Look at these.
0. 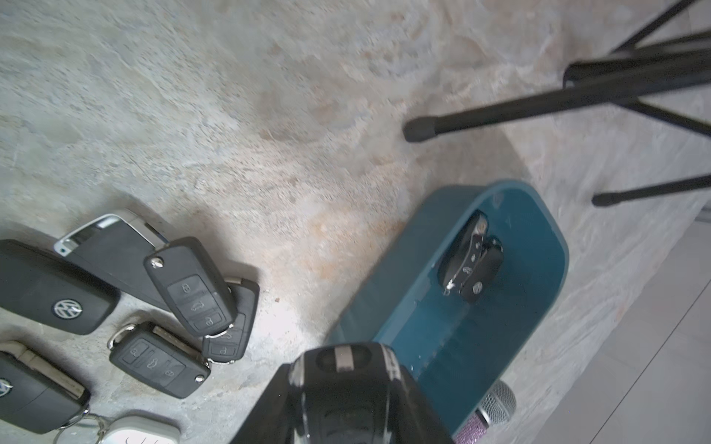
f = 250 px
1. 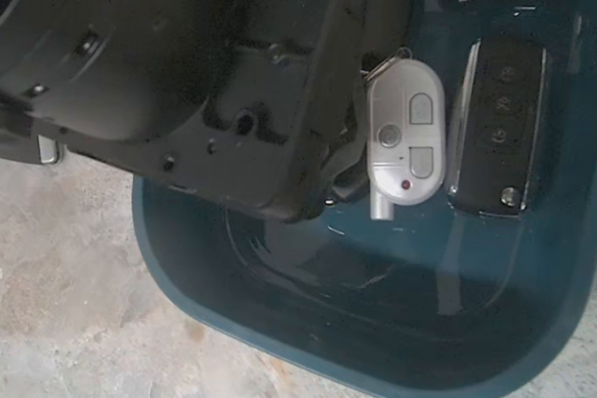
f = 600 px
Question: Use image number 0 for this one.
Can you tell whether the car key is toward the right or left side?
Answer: left

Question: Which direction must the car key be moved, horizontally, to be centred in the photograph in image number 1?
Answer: left

